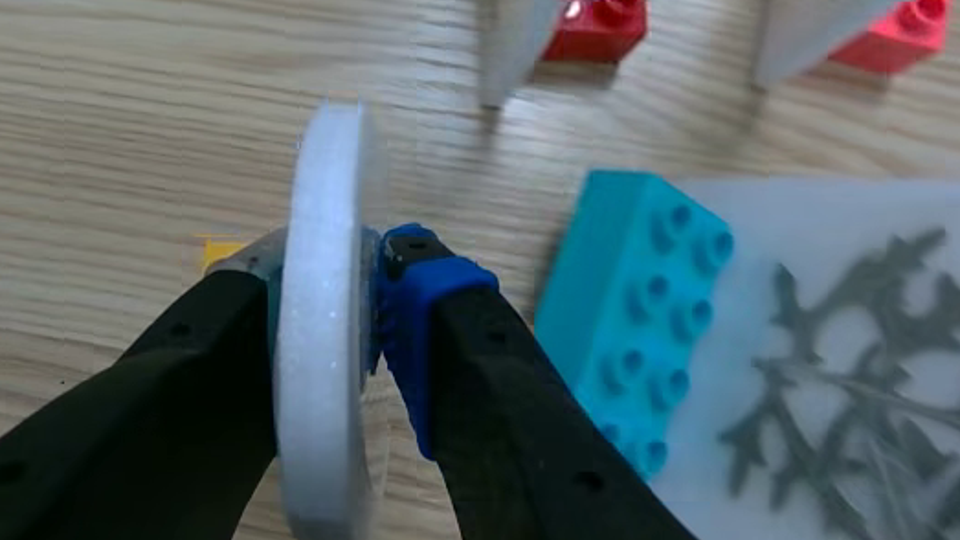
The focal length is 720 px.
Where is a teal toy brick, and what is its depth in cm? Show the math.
Position in the image: (623, 318)
Opposite edges: (545, 292), (697, 342)
Apparent span = √((697 − 545)² + (342 − 292)²) = 160 px
True span ≈ 3.5 cm
Depth = focal length × true span ÷ apparent span = 720 × 3.5 ÷ 160 = 15.8 cm
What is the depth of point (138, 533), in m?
0.07
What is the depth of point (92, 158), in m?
0.19
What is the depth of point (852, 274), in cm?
14.4
